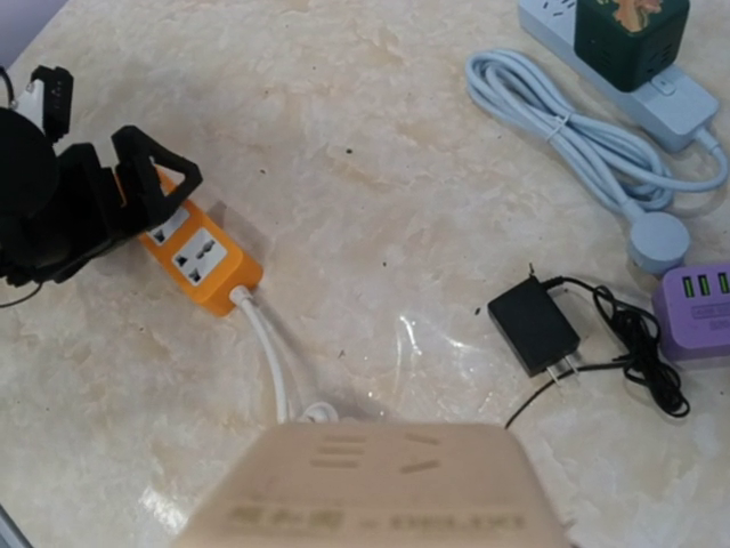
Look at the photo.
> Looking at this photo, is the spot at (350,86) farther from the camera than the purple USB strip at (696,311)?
yes
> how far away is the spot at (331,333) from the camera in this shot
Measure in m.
0.391m
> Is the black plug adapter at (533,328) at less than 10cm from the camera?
no
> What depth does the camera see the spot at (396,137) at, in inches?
17.2in
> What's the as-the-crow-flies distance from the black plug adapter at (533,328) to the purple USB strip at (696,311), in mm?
95mm
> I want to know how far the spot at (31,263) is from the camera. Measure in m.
0.321m
